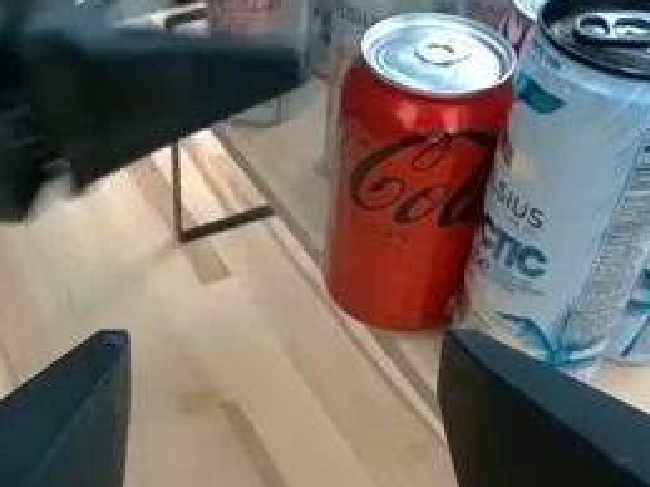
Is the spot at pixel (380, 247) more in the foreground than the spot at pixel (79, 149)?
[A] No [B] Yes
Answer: A
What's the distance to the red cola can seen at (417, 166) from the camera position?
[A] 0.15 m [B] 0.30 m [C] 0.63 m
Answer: B
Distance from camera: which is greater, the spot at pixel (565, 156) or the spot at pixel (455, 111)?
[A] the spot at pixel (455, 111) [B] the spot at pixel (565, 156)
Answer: A
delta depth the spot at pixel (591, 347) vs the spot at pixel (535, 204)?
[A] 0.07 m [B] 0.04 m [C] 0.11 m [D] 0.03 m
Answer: B
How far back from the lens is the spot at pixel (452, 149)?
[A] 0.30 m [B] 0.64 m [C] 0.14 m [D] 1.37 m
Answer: A
